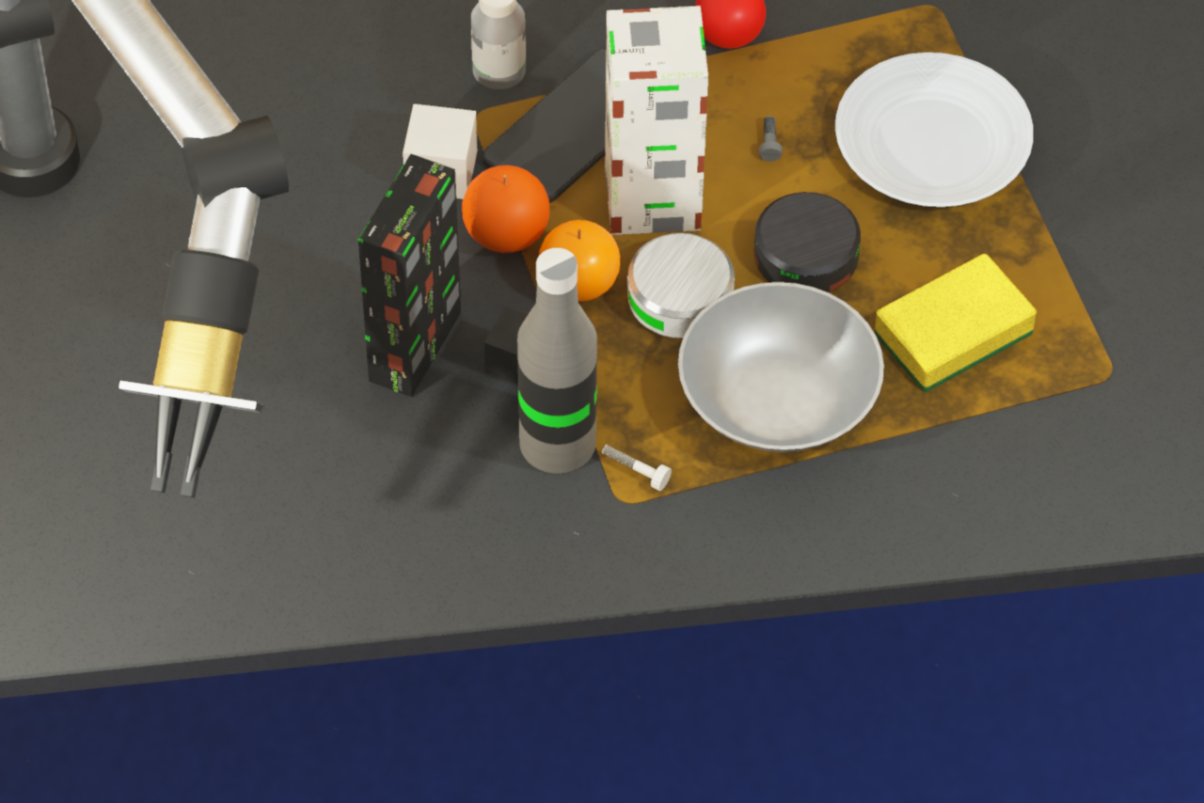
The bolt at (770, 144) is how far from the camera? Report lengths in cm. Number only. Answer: 312
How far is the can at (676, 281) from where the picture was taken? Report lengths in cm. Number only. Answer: 302
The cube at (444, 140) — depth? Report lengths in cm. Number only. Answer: 308
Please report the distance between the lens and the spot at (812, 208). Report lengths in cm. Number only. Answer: 307
